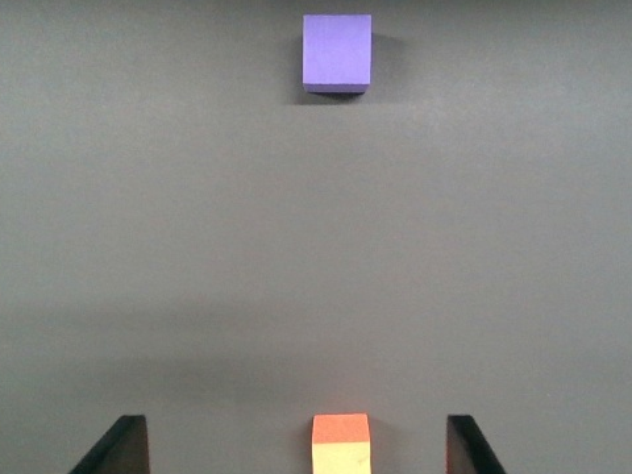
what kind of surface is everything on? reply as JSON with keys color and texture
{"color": "grey", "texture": "smooth, plain, matte"}
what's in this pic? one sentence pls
A wrist-camera view of a grey surface with a purple block at the top and an orange and yellow block between the gripper's dark fingers at the bottom.
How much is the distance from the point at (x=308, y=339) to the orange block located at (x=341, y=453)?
124 millimetres
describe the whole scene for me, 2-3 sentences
A purple block sits near the top of a plain grey surface, casting a soft shadow. At the bottom edge, a block with an orange face and a yellow face sits between two dark gripper fingers. The rest of the surface is empty.
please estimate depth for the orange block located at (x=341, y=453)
515 millimetres
